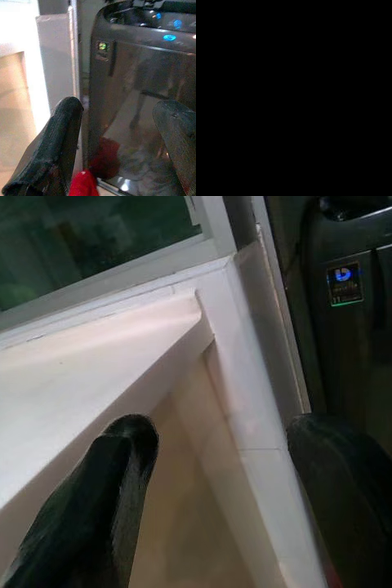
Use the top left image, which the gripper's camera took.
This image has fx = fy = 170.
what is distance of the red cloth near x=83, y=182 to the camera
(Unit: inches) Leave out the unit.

31.8

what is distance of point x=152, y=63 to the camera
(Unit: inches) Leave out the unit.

18.2

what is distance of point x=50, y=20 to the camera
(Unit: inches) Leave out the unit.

17.1

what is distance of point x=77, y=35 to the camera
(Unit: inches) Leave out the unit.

20.3

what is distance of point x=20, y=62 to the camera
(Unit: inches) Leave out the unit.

18.4

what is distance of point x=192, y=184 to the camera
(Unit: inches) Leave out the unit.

2.6

